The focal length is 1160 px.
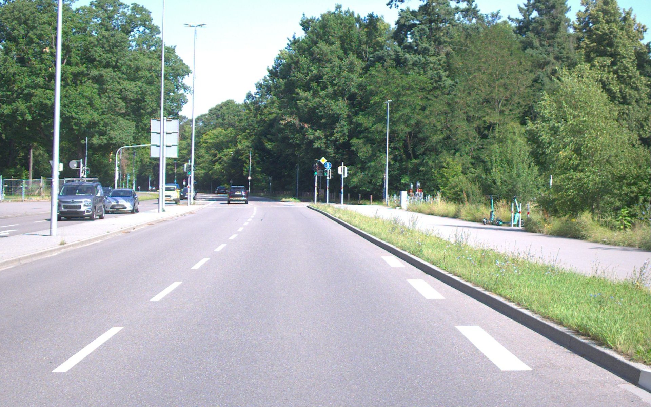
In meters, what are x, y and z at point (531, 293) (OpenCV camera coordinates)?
(2.45, 1.10, 13.70)

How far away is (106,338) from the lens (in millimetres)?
11722

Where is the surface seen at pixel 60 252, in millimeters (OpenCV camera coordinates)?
(-6007, 1213, 26537)

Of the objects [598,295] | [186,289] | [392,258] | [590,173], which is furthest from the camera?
[590,173]

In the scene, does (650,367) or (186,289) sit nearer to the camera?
(650,367)

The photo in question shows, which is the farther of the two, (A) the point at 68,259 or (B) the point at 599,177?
(B) the point at 599,177

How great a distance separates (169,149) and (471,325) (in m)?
52.7

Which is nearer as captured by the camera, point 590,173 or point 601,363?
point 601,363

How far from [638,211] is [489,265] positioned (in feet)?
49.2

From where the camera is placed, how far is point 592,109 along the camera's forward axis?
39.2 metres

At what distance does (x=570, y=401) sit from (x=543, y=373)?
1.27 m

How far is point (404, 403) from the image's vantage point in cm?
820

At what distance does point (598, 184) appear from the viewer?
38334 mm

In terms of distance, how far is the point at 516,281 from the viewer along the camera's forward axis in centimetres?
1527

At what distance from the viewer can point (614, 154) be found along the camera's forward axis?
1520 inches

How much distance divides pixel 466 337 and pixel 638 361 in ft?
8.34

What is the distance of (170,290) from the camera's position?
17119mm

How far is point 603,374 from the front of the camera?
9427 mm

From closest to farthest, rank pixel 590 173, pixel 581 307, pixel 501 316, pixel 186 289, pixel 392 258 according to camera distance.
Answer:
pixel 581 307, pixel 501 316, pixel 186 289, pixel 392 258, pixel 590 173

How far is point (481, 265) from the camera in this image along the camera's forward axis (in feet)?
63.0

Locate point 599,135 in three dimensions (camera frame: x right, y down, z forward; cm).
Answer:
(919, -212, 3862)

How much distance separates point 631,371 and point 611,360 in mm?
520

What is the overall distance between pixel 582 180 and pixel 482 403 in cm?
3218
